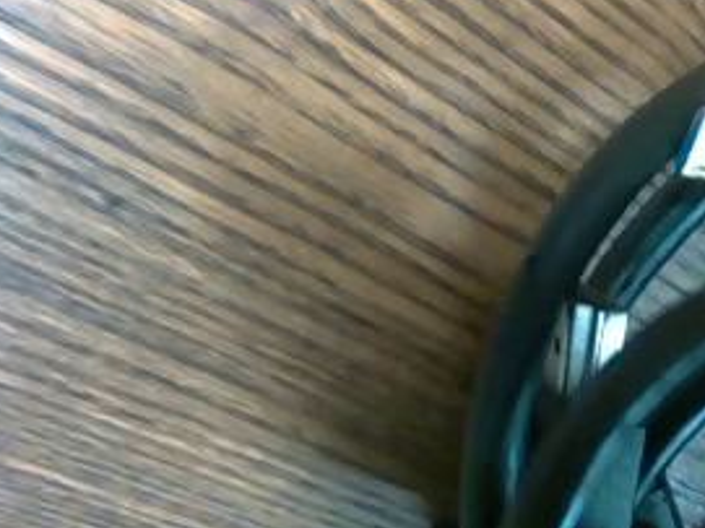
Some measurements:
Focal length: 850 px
### Does point <284, 430> lie beyond 2 inches of the camera?
A) Yes B) No
A) Yes

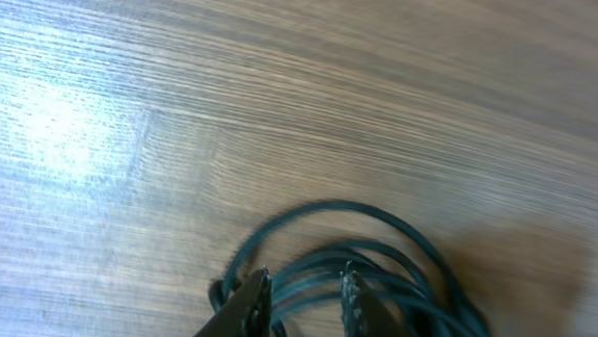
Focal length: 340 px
### Does point <295, 150> lie beyond 3.1 inches of the camera?
A) No B) Yes
B) Yes

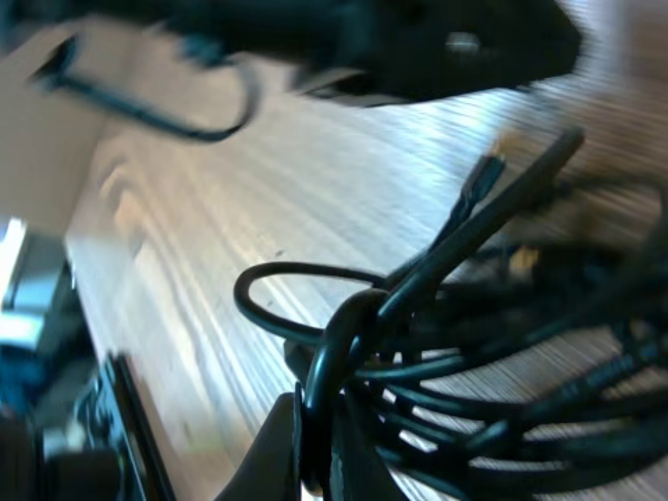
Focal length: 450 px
### Does point <195, 199> lie beyond 10 inches of the camera?
A) No B) Yes
B) Yes

